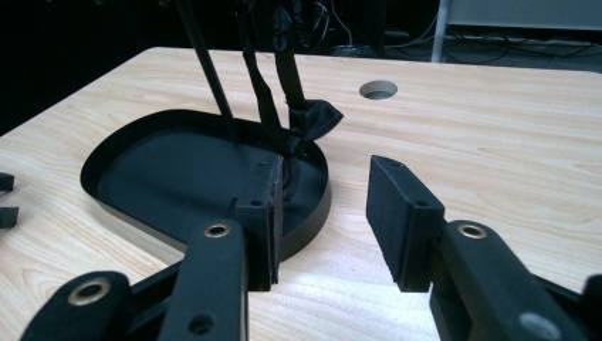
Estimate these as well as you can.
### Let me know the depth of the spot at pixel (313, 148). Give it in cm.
30.9 cm.

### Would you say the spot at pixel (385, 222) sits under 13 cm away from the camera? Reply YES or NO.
YES.

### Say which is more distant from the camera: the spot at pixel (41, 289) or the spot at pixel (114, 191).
The spot at pixel (114, 191).

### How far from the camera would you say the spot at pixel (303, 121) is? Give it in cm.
25.0 cm.

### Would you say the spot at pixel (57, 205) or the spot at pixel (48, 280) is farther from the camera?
The spot at pixel (57, 205).

